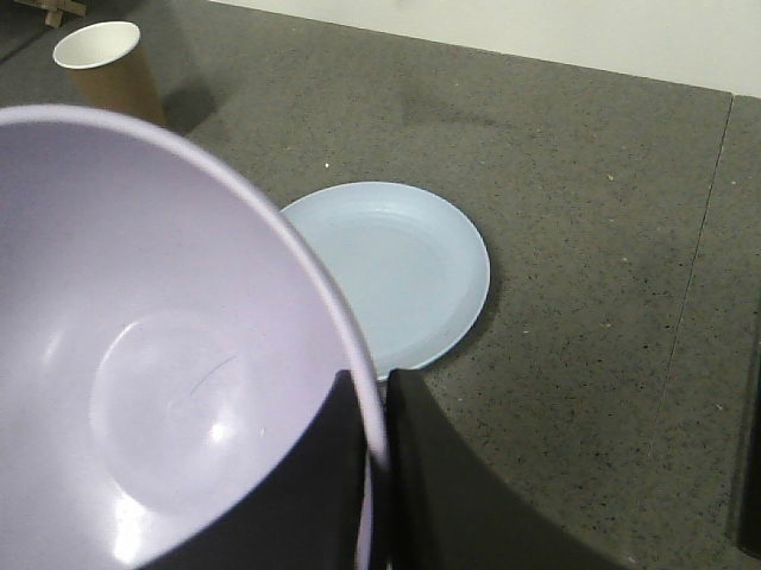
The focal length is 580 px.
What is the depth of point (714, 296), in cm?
48.6
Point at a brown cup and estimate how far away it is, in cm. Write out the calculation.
Pixel: (101, 74)
Endpoints: (79, 89), (148, 69)
Apparent size = √((148 − 79)² + (89 − 69)²) = 72 px
True size ≈ 7.1 cm
Distance = focal length × true size ÷ apparent size = 580 × 7.1 ÷ 72 = 57.2 cm
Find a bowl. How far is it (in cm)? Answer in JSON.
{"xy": [178, 335], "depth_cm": 16.0}
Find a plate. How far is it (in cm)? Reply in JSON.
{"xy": [406, 255], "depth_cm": 53.9}
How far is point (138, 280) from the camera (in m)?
0.157
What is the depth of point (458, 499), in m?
0.072
